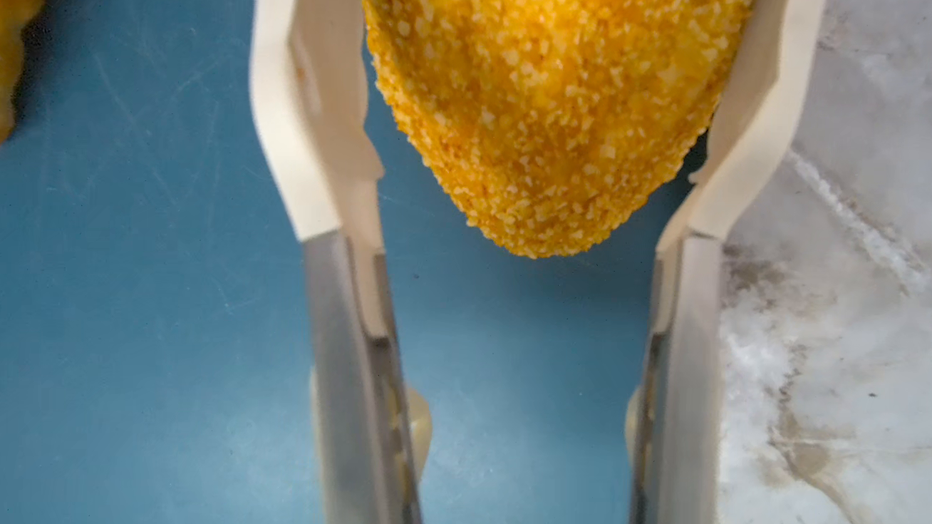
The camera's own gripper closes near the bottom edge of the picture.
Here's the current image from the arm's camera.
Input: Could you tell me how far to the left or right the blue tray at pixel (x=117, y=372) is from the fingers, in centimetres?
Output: 12.8 centimetres left
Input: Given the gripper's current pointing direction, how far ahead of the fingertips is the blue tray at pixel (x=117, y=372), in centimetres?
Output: 5.7 centimetres
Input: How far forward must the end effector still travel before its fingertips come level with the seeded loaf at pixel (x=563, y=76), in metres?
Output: 0.026 metres
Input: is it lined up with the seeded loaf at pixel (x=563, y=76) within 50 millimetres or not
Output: nope
